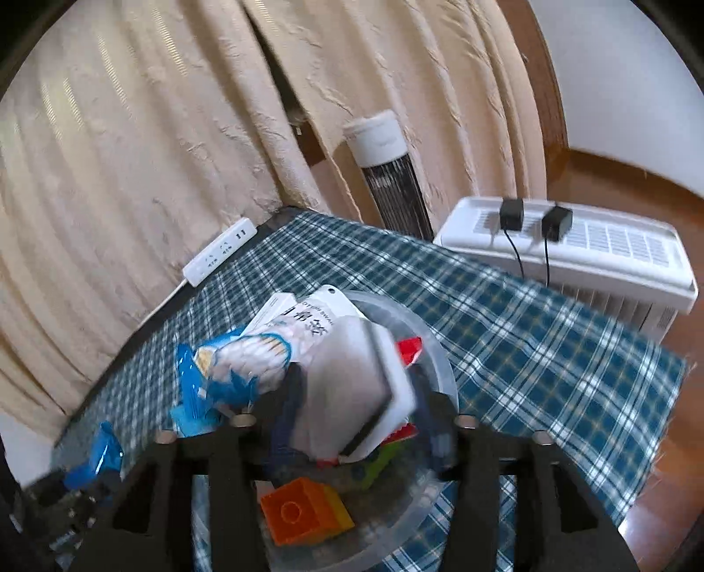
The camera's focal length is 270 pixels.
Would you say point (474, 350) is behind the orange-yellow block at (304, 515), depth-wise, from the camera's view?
yes
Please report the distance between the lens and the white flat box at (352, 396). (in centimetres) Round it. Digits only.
9
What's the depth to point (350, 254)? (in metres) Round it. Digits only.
0.33
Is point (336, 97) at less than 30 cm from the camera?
no
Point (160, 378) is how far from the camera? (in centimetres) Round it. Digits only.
32
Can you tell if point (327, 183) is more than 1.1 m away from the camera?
no
